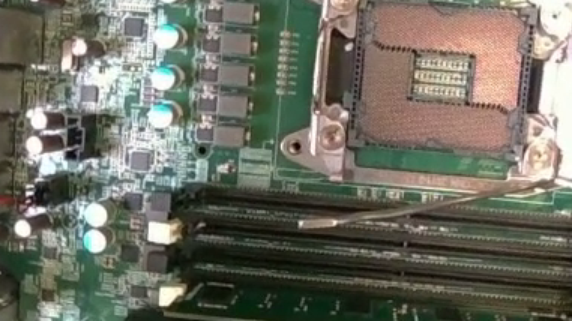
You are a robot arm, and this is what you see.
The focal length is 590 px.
The empty CPU socket is roughly 2 in across.
The z-distance from the camera to the ram is 7 in.
